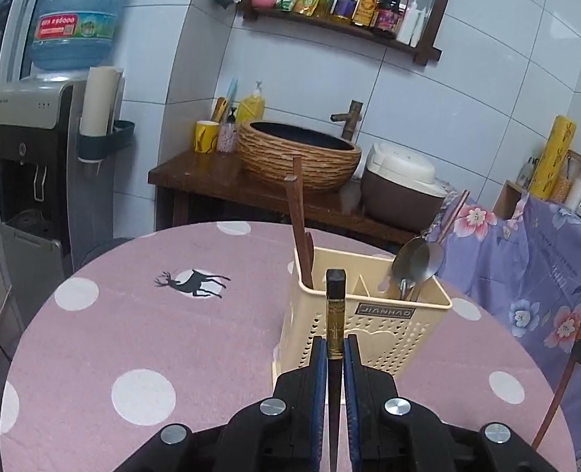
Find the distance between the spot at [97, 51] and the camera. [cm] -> 64.4 cm
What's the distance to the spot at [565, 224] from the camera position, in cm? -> 77.3 cm
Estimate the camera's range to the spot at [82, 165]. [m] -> 0.717 m
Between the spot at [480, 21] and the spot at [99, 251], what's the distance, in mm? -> 1609 mm
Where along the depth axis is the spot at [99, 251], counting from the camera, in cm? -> 88.9 cm
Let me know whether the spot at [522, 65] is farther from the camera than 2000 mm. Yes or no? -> no
